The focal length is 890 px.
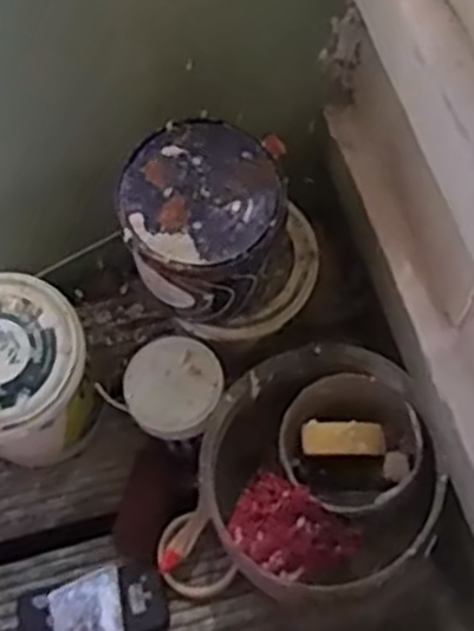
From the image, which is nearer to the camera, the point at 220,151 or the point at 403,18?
the point at 403,18

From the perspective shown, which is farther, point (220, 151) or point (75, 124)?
point (75, 124)

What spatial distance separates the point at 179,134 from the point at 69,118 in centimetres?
13.9

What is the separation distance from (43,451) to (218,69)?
1.521 ft

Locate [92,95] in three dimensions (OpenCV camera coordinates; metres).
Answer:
(-0.143, -0.219, 0.884)

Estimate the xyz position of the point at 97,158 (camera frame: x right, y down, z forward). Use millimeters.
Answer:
(-151, -169, 962)

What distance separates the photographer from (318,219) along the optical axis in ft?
3.825

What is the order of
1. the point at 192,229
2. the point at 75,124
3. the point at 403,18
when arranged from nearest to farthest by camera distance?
the point at 403,18
the point at 192,229
the point at 75,124

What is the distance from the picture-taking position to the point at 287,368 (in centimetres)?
94.3

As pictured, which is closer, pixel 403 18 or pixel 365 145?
pixel 403 18

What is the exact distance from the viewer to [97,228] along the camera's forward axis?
1057mm

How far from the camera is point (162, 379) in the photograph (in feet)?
3.208

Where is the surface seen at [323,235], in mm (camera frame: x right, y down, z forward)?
(111, -104, 1155)

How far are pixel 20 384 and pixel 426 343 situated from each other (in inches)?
16.37

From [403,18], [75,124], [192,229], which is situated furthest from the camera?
[75,124]

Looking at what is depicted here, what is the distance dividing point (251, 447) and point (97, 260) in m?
0.318

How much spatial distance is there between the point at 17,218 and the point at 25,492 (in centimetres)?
33.2

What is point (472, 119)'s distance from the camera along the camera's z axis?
2.090 feet

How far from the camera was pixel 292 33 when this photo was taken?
87.9 centimetres

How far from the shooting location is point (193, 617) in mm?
1010

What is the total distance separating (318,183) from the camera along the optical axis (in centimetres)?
118.2

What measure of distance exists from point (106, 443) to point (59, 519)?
105mm

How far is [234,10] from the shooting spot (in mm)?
837
